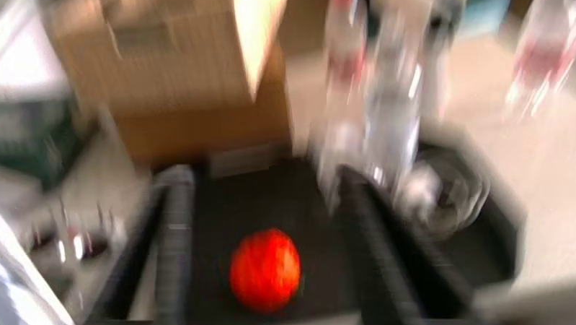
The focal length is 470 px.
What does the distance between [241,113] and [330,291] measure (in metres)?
0.323

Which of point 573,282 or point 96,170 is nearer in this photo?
point 573,282

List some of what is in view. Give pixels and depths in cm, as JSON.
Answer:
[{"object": "dark tray", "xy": [223, 220], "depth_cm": 66.9}]

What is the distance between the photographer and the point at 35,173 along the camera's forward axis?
775 millimetres

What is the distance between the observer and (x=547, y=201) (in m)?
0.631

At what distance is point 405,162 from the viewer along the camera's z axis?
0.636 metres

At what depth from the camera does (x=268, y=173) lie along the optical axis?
2.408 ft

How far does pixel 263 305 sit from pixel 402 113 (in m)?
0.281

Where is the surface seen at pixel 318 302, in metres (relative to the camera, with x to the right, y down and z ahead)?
(0.034, 0.163, 0.551)

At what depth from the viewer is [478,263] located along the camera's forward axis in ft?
1.844

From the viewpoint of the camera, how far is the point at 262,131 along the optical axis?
77.6cm

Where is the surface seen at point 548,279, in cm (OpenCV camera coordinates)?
(28.0, 12.8, 54.6)

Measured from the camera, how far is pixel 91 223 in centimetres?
70.8

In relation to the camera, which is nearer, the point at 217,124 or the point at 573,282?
the point at 573,282

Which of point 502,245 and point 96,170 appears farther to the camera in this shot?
point 96,170

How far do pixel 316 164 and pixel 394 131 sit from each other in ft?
0.532

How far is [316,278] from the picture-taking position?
1.892 feet

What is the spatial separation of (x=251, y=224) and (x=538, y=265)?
343 millimetres
